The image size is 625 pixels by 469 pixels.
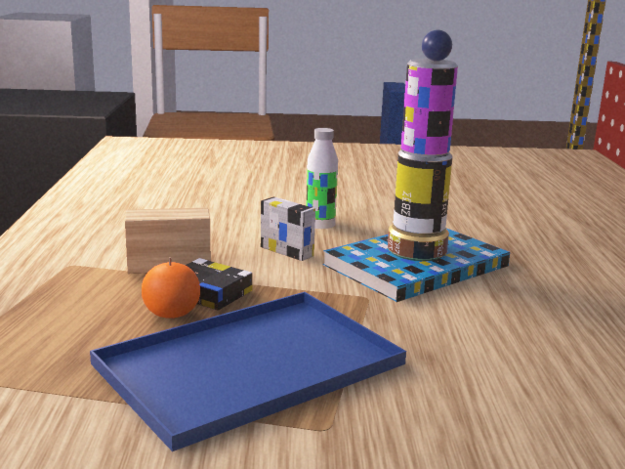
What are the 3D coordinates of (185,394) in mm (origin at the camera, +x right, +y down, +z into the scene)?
(-126, 157, 762)

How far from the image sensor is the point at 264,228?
1.145 m

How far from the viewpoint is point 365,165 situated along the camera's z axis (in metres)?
1.637

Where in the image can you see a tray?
(241,366)

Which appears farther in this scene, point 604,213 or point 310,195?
point 604,213

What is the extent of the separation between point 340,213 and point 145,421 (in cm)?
67.6

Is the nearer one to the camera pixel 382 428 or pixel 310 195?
pixel 382 428

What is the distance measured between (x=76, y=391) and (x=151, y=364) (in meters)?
0.082

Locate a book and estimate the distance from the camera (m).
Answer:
(410, 274), 1.025 m

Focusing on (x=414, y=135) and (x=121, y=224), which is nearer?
(x=414, y=135)

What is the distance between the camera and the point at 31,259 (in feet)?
3.565

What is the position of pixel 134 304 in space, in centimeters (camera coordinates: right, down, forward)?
(-22.1, 8.6, 95.8)

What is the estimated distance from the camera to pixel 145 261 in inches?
41.15

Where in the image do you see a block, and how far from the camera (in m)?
(166,236), 1.039 m

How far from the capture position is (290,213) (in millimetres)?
1104

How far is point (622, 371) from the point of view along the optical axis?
841 mm

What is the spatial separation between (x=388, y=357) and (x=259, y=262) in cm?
33.7

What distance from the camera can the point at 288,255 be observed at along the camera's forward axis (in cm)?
112.7

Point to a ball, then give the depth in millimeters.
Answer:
[437,45], 992 millimeters

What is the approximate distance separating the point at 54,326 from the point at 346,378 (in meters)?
0.352

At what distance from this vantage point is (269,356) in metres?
0.840
